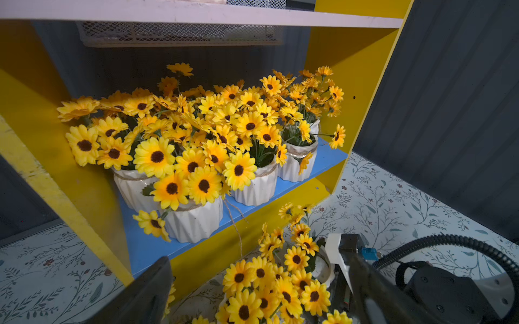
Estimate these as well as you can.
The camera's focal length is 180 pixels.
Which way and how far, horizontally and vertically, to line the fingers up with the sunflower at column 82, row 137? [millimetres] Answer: 181 mm to the left / 25 mm up
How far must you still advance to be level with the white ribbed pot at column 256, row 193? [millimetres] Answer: around 187 mm
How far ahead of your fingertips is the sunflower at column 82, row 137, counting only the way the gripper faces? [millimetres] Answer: around 113 mm
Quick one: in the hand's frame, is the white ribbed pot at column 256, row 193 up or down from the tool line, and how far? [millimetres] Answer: 95 mm down
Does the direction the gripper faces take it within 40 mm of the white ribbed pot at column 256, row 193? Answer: nope
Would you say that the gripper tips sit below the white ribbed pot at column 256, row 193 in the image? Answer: yep
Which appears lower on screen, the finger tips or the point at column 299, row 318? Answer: the point at column 299, row 318
